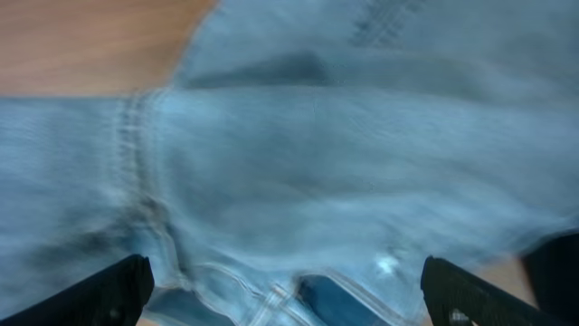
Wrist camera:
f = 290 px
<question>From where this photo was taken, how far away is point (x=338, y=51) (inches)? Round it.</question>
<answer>About 11 inches.</answer>
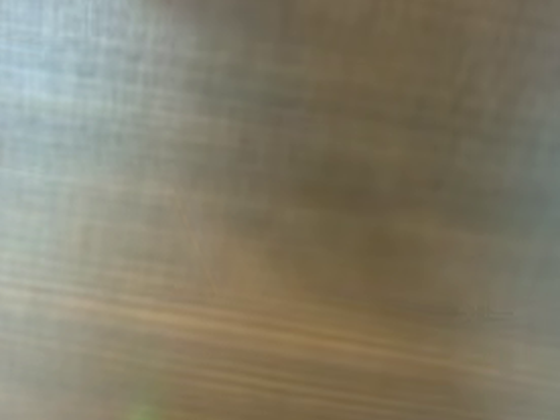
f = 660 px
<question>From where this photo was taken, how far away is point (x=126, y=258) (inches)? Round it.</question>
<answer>About 6 inches.</answer>
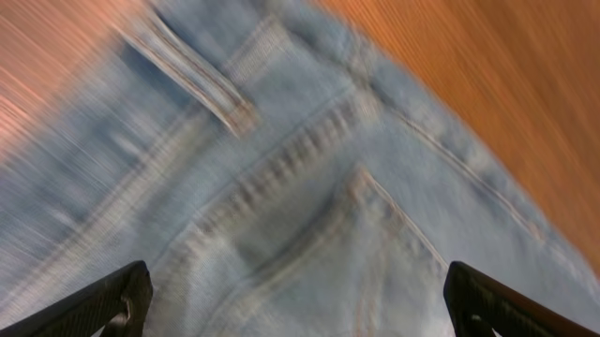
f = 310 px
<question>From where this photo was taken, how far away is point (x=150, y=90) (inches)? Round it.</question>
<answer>About 5 inches.</answer>
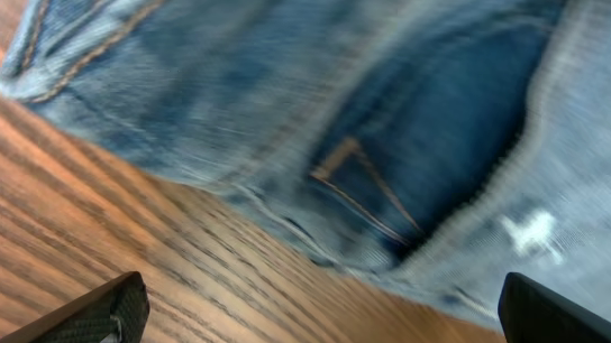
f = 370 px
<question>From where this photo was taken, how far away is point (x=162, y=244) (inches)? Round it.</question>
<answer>About 4 inches.</answer>
